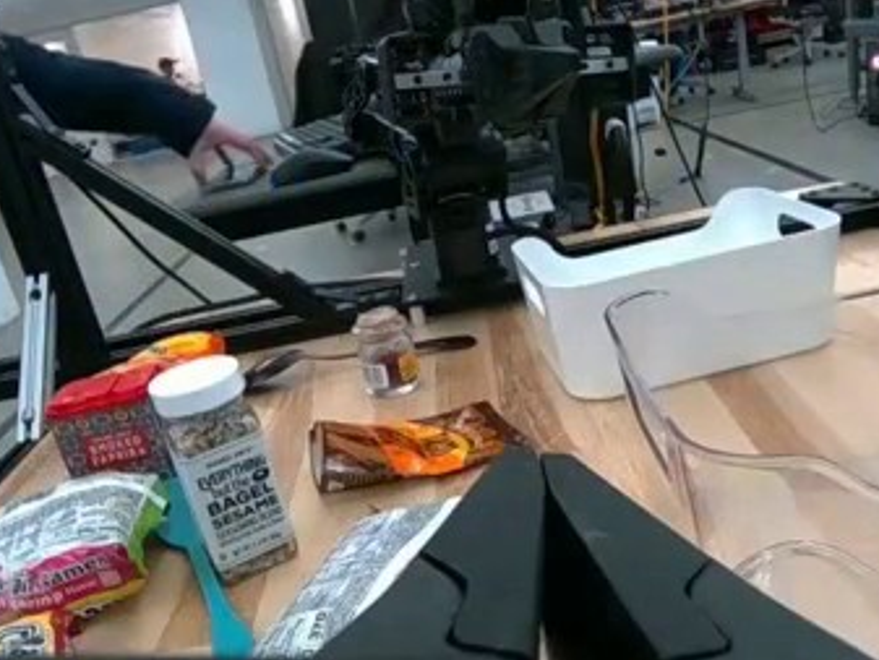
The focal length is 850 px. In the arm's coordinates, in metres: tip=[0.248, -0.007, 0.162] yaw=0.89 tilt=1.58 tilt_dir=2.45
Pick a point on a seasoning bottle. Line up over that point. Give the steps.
Seasoning bottle: at (209, 421)
Spot straight below the gripper: below the picture
Error right in the picture ≈ -0.153 m
Error up in the picture ≈ 0.274 m
Picture right, in the arm's axes = (cos(yaw), sin(yaw)) = (cos(0.89), sin(0.89)) = (0.629, 0.777)
Picture up, in the arm's axes = (-sin(yaw), cos(yaw)) = (-0.777, 0.629)
Move = error right * picture right + error up * picture up = -0.153 * (0.629, 0.777) + 0.274 * (-0.777, 0.629) = (-0.309, 0.053) m
Target = tip + move = (0.248, -0.007) + (-0.309, 0.053) = (-0.061, 0.046) m
Distance to move = sqrt((-0.309)^2 + 0.053^2) = 0.314 m
Lined up before moving (within 0.02 m)? 0.314 >= 0.02, so no
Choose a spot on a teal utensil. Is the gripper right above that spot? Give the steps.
Teal utensil: at (233, 637)
Spot straight below the gripper: below the picture
Error right in the picture ≈ -0.153 m
Error up in the picture ≈ 0.224 m
Picture right, in the arm's axes = (cos(yaw), sin(yaw)) = (cos(0.89), sin(0.89)) = (0.629, 0.777)
Picture up, in the arm's axes = (-sin(yaw), cos(yaw)) = (-0.777, 0.629)
Move = error right * picture right + error up * picture up = -0.153 * (0.629, 0.777) + 0.224 * (-0.777, 0.629) = (-0.270, 0.022) m
Target = tip + move = (0.248, -0.007) + (-0.270, 0.022) = (-0.022, 0.015) m
Distance to move = sqrt((-0.270)^2 + 0.022^2) = 0.271 m
Lined up (within 0.02 m)? 0.271 >= 0.02, so no
